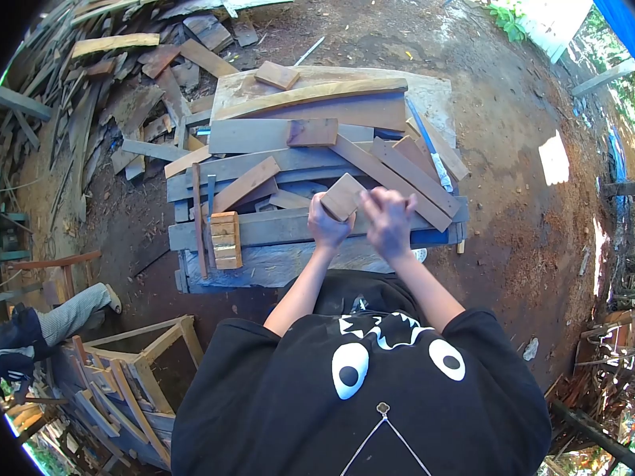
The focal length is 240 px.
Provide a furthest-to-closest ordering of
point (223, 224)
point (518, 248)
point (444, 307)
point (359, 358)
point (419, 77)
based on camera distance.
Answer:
point (518, 248)
point (419, 77)
point (223, 224)
point (444, 307)
point (359, 358)

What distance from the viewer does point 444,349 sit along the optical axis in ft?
0.71

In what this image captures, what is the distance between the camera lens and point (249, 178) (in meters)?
0.65

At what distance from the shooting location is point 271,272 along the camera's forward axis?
67.4 cm

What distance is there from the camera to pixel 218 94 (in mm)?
704

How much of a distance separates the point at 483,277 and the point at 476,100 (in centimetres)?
132.9

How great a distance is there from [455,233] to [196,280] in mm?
849

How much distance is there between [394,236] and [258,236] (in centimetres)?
39.5

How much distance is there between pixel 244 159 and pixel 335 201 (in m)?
0.38

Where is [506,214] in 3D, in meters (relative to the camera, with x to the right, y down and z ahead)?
(1.344, -0.180, 1.358)

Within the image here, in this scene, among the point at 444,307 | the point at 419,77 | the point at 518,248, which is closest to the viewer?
the point at 444,307

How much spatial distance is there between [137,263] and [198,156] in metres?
1.24

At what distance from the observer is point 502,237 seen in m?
1.34

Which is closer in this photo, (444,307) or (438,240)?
(444,307)

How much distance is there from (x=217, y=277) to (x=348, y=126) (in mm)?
597

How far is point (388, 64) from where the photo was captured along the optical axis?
131.0 cm

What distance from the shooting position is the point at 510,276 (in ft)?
4.50

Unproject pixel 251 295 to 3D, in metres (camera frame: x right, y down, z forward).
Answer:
(-0.387, 0.329, 1.353)

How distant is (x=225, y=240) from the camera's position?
615 millimetres

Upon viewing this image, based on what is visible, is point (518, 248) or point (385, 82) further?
point (518, 248)

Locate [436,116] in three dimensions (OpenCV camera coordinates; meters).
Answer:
(0.408, -0.430, 0.702)

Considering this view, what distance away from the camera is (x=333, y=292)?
44.4 cm
